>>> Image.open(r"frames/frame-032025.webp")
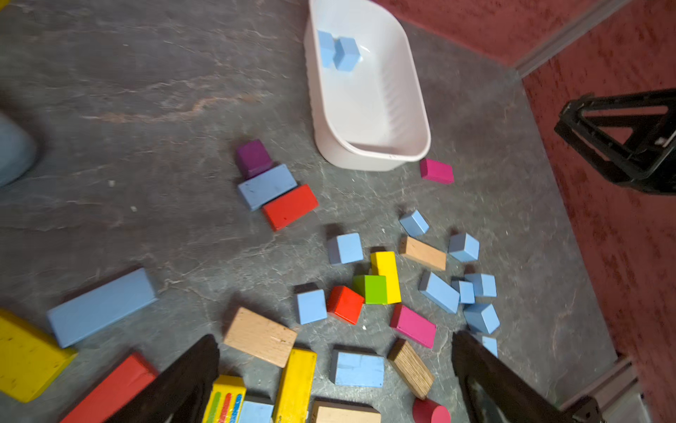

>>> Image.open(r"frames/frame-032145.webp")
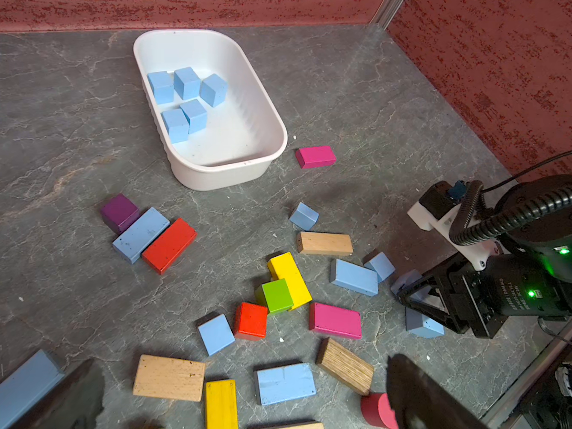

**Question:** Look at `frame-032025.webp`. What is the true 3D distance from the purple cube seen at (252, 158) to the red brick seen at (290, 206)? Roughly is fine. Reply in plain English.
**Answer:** The direct distance between the purple cube seen at (252, 158) and the red brick seen at (290, 206) works out to 0.06 m.

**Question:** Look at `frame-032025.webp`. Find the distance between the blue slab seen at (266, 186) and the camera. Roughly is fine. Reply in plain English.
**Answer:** The distance from the camera to the blue slab seen at (266, 186) is 0.27 m.

